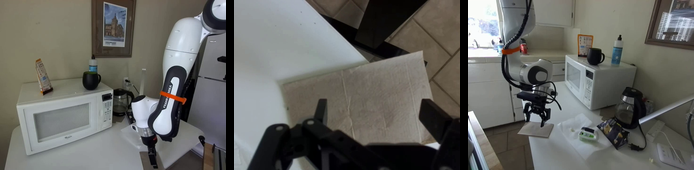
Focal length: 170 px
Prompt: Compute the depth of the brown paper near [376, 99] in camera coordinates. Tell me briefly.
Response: Depth: 19.9cm.

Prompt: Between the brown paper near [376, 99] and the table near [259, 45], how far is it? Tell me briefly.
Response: About 14.6cm, straight-line.

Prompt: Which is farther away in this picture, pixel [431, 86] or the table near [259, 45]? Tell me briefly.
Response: Probably pixel [431, 86].

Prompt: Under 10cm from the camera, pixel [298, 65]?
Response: no

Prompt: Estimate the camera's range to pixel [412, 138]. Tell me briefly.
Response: About 20.2cm from the camera.

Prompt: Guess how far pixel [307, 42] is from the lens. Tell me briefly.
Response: Pixel [307, 42] sits about 19.4cm away.

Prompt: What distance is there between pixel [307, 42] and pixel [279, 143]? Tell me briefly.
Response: About 12.9cm.

